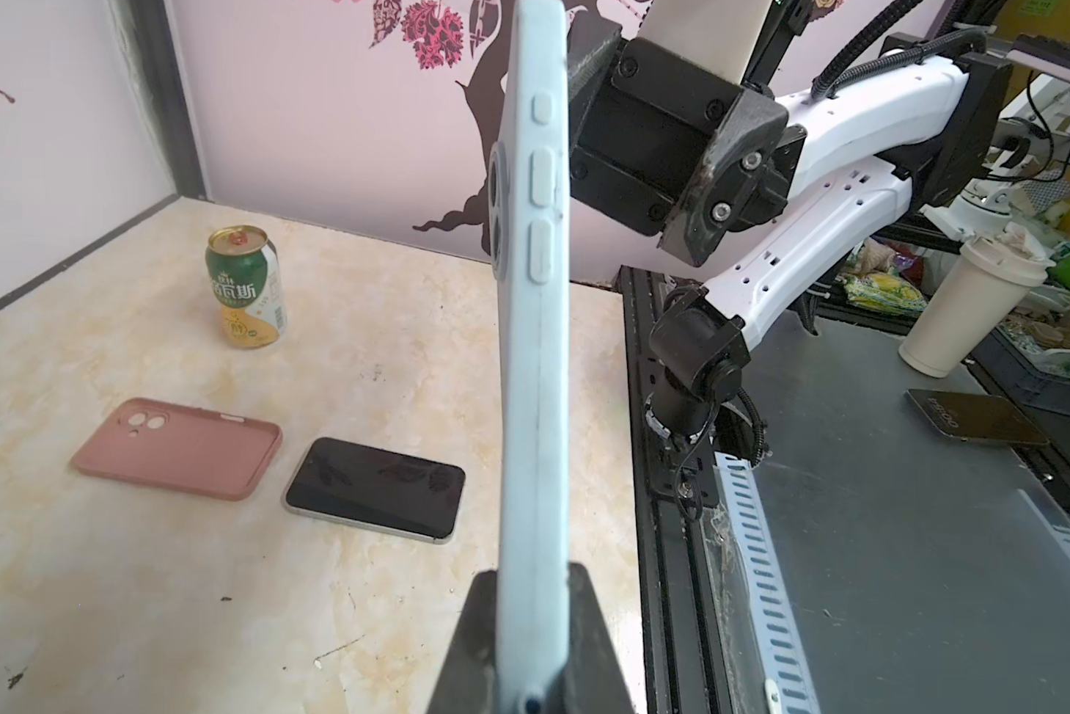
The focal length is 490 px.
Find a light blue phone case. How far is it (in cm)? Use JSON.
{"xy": [526, 188], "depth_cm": 9.0}
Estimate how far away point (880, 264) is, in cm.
90.0
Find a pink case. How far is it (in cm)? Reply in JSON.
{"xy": [204, 451], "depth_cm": 44.8}
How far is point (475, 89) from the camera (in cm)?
71.9
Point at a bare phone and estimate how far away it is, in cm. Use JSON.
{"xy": [356, 484], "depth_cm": 44.3}
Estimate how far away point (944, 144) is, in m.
0.409
